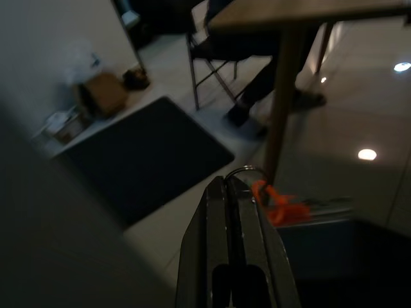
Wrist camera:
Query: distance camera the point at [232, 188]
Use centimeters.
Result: 9.4 cm
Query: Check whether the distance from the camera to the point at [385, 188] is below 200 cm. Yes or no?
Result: Yes
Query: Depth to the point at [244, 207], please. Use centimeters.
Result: 8.4 cm
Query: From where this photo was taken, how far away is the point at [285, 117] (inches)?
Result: 28.9 in
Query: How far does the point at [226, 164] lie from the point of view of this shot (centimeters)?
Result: 115.9 cm
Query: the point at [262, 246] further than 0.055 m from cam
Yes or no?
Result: Yes
